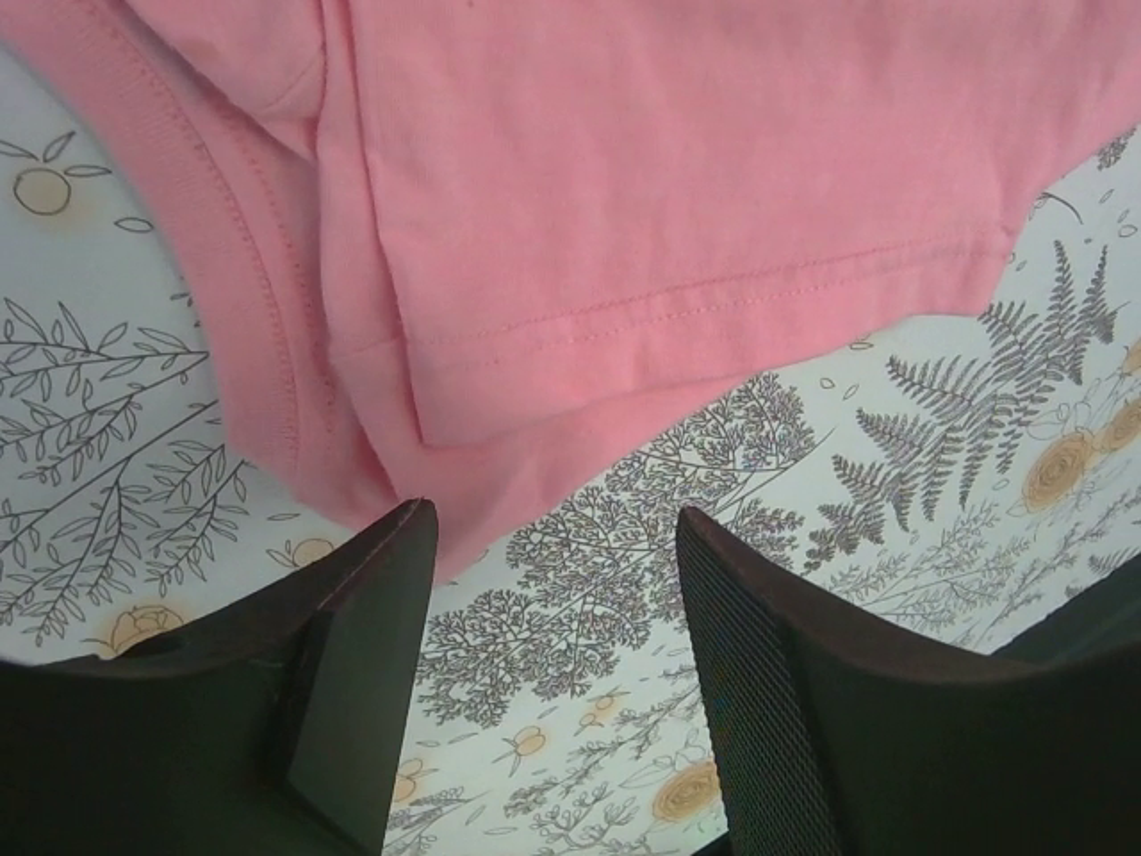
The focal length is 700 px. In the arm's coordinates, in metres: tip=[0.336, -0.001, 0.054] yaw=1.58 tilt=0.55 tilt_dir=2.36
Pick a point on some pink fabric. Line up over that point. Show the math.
Pink fabric: at (485, 236)
Spot straight below the gripper: (510, 463)
Error right in the picture ≈ -0.003 m
Error up in the picture ≈ 0.054 m
Picture right, in the arm's axes = (cos(yaw), sin(yaw)) = (cos(1.58), sin(1.58)) = (-0.009, 1.000)
Picture up, in the arm's axes = (-sin(yaw), cos(yaw)) = (-1.000, -0.009)
Move = error right × picture right + error up × picture up = -0.003 × (-0.009, 1.000) + 0.054 × (-1.000, -0.009) = (-0.054, -0.003) m
Goal = tip + move = (0.336, -0.001) + (-0.054, -0.003) = (0.282, -0.004) m
Distance to move = √((-0.054)² + (-0.003)²) = 0.054 m
Lined up before the move (within 0.02 m)? 0.054 ≥ 0.02, so no
